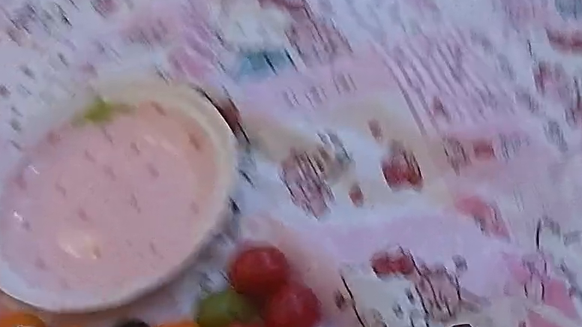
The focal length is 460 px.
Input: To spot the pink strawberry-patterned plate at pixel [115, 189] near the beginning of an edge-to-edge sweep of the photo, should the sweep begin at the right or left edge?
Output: left
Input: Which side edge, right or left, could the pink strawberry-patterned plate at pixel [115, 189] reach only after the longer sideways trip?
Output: right
